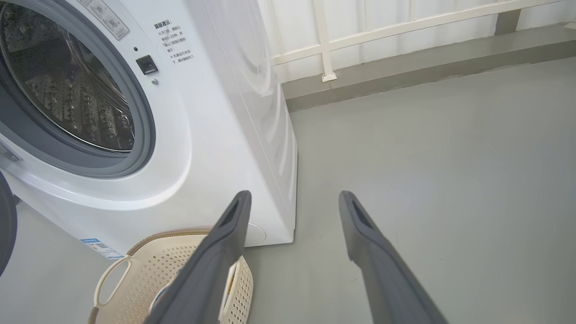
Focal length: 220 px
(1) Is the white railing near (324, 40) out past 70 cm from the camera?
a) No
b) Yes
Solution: b
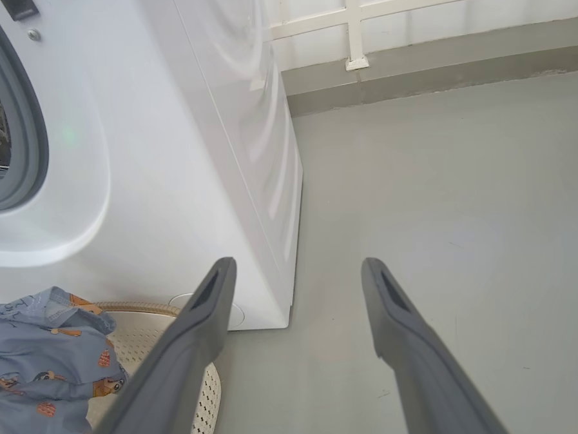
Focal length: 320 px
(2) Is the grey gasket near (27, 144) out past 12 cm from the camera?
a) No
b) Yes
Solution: b
